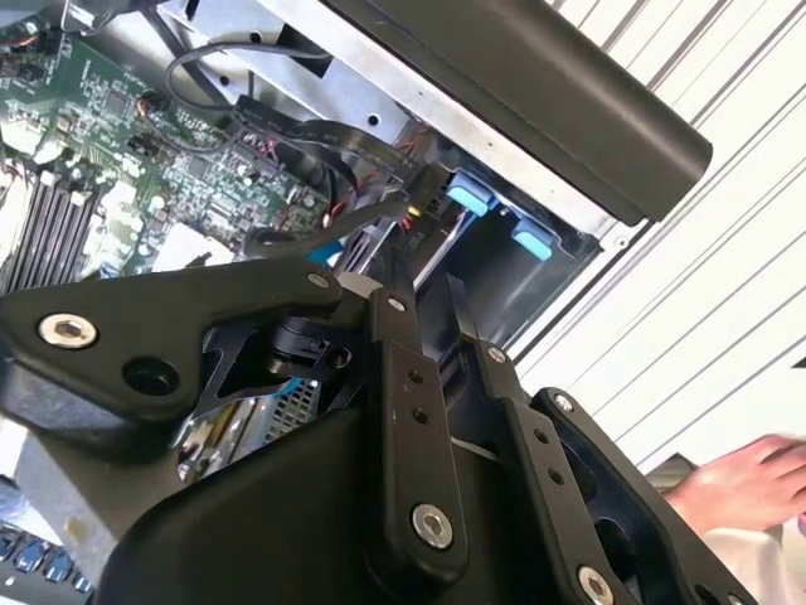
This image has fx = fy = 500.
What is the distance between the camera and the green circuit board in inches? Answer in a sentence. From the viewpoint of this photo, the green circuit board is 12.3 inches away.
